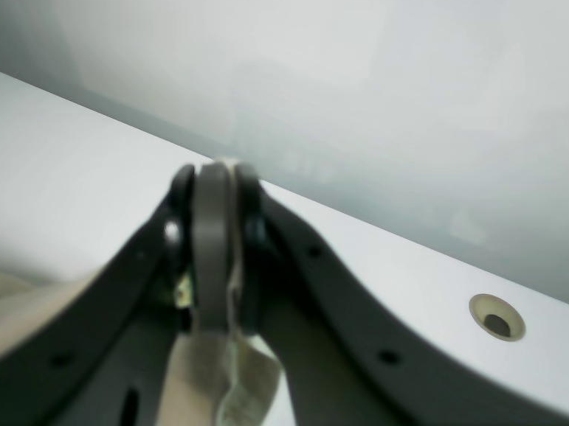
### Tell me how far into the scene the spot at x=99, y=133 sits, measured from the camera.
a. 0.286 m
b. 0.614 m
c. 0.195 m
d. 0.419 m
b. 0.614 m

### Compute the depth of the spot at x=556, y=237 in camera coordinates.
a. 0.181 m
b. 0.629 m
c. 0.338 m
b. 0.629 m

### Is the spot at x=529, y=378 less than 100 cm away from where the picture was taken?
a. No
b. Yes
b. Yes

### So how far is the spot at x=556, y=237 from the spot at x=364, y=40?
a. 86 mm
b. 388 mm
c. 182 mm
b. 388 mm

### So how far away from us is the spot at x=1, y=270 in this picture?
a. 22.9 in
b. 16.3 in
b. 16.3 in

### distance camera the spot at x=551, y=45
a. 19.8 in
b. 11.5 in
a. 19.8 in

